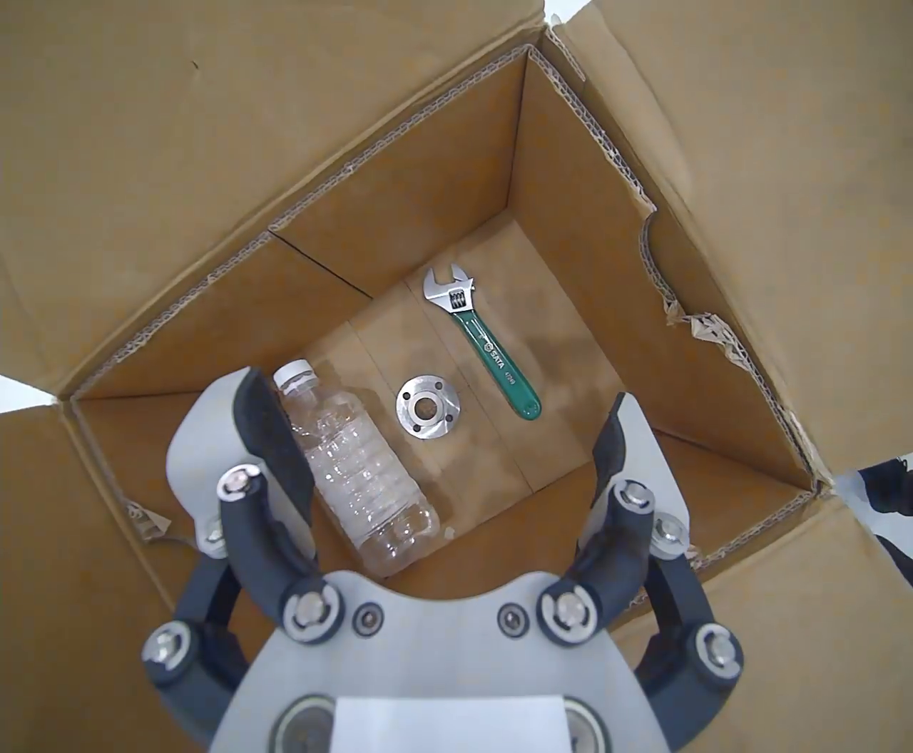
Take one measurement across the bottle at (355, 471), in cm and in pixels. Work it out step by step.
True size: about 20.8 cm
Edges: (286, 365), (415, 561)
Apparent size = sqrt((415 - 286)^2 + (561 - 365)^2) = 235 px
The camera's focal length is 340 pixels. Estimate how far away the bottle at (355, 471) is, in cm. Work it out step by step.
Depth = focal length * true size / apparent size = 340 * 20.8 / 235 = 30.1 cm
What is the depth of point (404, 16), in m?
0.127
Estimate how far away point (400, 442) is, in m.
0.312
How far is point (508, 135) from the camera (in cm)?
19.8
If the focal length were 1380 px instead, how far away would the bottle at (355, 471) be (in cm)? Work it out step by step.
Depth = focal length * true size / apparent size = 1380 * 20.8 / 235 = 122.1 cm
